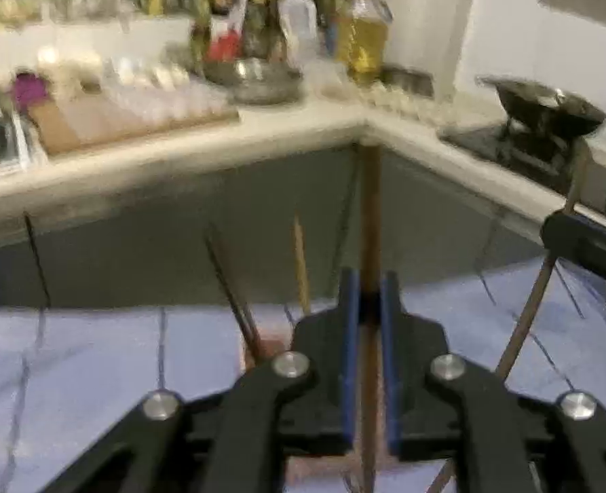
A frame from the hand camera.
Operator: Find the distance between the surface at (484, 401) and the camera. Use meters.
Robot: 0.069 meters
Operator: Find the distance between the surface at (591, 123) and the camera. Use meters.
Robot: 0.750 meters
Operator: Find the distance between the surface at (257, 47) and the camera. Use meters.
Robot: 1.053 meters
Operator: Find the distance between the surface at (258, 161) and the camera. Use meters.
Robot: 0.789 meters
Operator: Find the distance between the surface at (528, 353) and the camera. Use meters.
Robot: 0.506 meters
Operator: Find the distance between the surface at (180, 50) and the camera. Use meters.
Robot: 1.005 meters
